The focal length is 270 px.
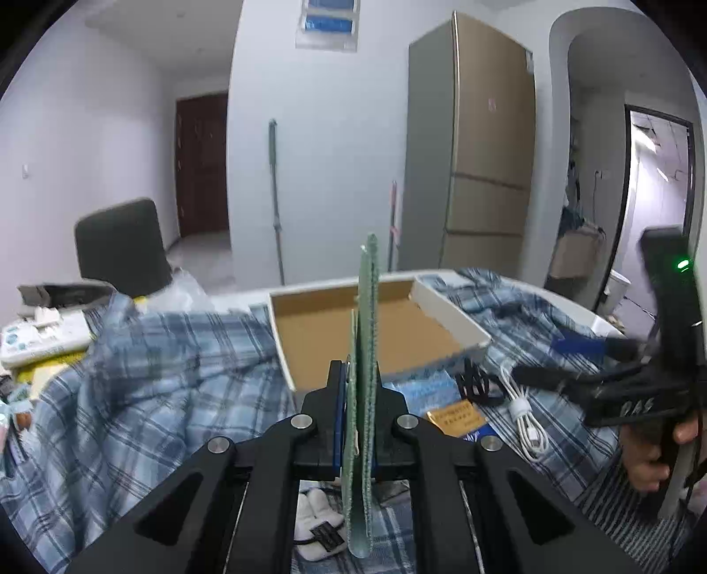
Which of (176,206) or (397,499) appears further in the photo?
(176,206)

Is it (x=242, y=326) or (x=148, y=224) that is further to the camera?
(x=148, y=224)

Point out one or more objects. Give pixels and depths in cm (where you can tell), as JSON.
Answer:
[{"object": "dark chair", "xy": [119, 246]}, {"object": "blue plaid shirt", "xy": [155, 375], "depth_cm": 22.5}, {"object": "white cable", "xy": [522, 407]}]

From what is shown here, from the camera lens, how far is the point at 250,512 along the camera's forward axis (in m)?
0.043

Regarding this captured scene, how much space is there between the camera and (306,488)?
0.569ft

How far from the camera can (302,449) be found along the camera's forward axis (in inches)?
2.75

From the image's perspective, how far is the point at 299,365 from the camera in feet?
0.987

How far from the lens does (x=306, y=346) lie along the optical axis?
33.3 cm

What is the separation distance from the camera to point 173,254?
9.482ft

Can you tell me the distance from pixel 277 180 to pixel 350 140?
1.426 ft

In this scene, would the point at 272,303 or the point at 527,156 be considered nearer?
the point at 272,303

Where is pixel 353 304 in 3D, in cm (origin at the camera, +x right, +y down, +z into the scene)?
(0.1, 1.1, 42.2)

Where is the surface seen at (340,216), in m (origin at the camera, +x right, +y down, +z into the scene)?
(-0.066, -0.444, 1.427)

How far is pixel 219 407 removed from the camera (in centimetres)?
23.7

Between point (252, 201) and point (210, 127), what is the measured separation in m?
2.893

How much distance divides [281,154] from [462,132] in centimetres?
86.0

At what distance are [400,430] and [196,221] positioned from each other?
4248 millimetres

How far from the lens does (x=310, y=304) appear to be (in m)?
0.395
